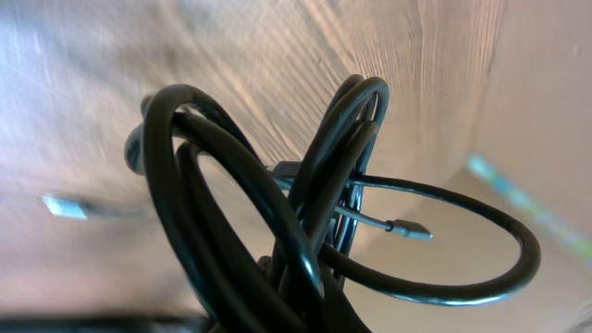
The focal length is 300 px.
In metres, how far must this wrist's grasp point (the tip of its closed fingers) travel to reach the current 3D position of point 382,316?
0.870

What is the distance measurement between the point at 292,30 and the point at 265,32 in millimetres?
29

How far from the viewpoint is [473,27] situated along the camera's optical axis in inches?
17.32

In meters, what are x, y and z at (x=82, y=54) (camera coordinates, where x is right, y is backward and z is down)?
(-0.149, -0.207, -0.079)

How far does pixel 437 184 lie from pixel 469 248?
19.5 cm

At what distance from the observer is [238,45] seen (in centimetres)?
26.4

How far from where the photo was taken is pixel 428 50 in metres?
0.419

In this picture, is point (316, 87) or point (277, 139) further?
point (277, 139)

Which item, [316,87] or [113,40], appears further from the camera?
[316,87]

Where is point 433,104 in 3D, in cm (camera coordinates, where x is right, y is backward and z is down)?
(24.3, -53.4, -11.2)

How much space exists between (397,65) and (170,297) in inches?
19.87

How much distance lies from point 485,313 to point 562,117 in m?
0.516

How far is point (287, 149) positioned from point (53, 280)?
1.014 feet

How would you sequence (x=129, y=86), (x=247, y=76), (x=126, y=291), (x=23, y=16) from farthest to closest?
(x=126, y=291), (x=247, y=76), (x=129, y=86), (x=23, y=16)

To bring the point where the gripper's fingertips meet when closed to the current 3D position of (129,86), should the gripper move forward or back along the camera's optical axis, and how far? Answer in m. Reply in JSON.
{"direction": "forward", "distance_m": 0.143}

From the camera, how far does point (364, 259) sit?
0.918 meters

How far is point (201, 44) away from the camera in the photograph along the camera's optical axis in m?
0.246

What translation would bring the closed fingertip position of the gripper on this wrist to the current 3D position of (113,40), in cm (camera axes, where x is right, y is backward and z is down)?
(-12.9, -11.5, -12.4)

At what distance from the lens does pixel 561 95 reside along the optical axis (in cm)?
48.0

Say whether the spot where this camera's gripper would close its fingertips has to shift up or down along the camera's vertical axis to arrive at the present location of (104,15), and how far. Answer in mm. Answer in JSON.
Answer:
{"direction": "up", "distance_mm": 135}

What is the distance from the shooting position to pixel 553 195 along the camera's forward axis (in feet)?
2.244

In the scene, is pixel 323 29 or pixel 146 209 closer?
pixel 323 29

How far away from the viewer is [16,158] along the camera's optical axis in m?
0.230

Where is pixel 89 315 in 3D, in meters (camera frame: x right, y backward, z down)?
(-0.290, -0.415, 0.207)

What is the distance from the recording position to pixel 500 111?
2.060ft

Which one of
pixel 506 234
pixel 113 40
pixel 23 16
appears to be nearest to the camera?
pixel 23 16

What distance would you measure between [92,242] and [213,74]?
232 millimetres
